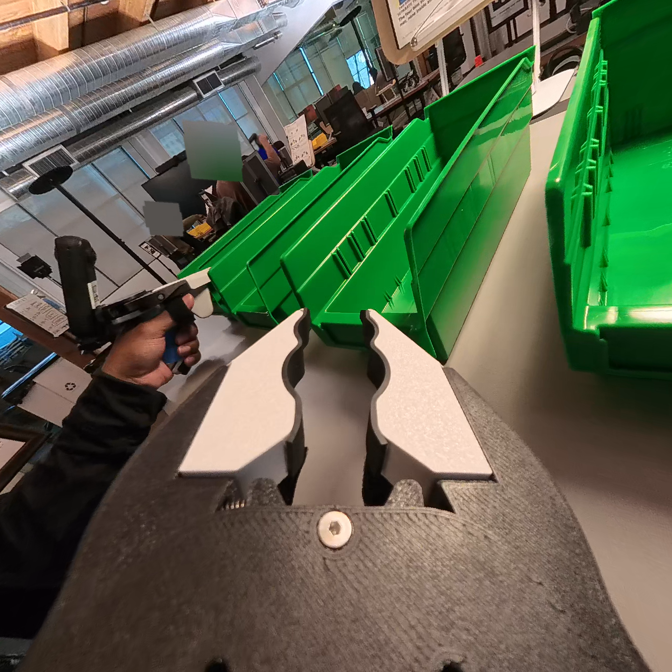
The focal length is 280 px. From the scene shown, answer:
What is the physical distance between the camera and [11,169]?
14.886 feet

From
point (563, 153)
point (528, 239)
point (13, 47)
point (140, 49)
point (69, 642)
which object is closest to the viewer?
point (69, 642)

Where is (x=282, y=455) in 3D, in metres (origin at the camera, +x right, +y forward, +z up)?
(-0.013, 0.070, -0.030)

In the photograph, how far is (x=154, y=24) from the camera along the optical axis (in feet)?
12.71

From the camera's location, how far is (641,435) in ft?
0.38

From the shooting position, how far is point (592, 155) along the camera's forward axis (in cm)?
14.4

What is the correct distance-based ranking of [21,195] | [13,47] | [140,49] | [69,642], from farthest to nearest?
[21,195], [140,49], [13,47], [69,642]

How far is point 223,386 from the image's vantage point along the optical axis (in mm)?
86

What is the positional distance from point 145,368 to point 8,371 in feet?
17.61

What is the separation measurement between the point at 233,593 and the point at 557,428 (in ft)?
0.49

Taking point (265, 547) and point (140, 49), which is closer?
point (265, 547)

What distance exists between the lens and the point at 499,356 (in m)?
0.17

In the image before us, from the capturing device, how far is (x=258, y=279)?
257 millimetres

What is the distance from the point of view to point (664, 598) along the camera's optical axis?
0.09m

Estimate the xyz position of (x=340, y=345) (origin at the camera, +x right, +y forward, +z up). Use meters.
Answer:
(0.003, 0.222, -0.008)

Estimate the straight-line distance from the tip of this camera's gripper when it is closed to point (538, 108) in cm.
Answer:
49.6

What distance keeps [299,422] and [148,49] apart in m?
6.08

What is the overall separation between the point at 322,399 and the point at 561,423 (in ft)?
0.50

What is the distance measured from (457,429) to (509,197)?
260 mm

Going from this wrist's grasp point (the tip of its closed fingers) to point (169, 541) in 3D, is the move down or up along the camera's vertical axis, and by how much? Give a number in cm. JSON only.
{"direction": "down", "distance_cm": 5.0}

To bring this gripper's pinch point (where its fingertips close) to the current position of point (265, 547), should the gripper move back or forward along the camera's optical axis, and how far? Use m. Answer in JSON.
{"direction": "back", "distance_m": 0.105}

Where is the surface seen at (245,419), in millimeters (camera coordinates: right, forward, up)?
(-24, 75, -22)

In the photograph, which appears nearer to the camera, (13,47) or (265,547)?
(265,547)

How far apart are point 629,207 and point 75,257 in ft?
1.66

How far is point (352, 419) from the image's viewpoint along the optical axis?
0.20 metres

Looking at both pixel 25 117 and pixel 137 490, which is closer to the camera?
pixel 137 490

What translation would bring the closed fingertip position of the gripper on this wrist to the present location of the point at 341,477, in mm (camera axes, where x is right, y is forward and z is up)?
(5, 21, -102)
